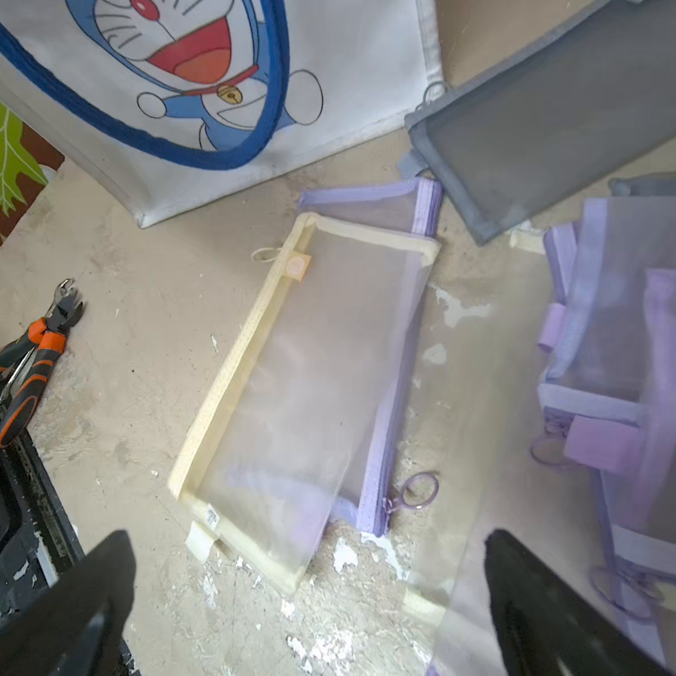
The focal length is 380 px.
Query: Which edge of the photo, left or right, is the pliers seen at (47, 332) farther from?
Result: right
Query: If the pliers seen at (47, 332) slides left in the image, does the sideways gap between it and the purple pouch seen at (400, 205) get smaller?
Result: no
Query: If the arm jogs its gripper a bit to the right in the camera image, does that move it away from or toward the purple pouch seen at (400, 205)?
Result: toward
